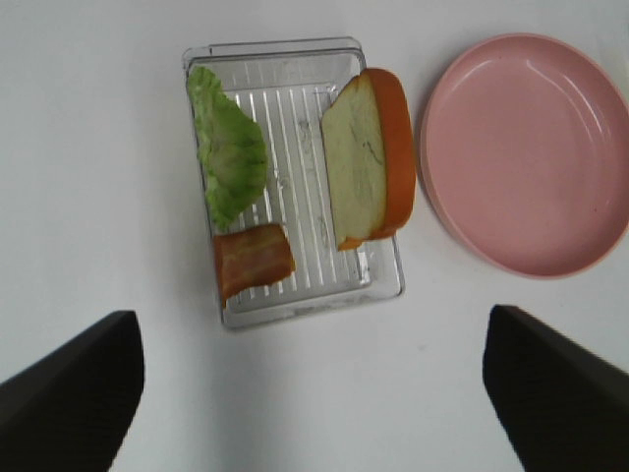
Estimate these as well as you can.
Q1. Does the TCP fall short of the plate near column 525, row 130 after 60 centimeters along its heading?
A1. No

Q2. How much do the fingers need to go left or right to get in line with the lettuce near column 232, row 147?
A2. Left: 5.9 centimeters

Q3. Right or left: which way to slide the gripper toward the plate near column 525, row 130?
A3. Right

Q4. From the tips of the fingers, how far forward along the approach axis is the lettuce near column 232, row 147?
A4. Approximately 26.9 centimeters

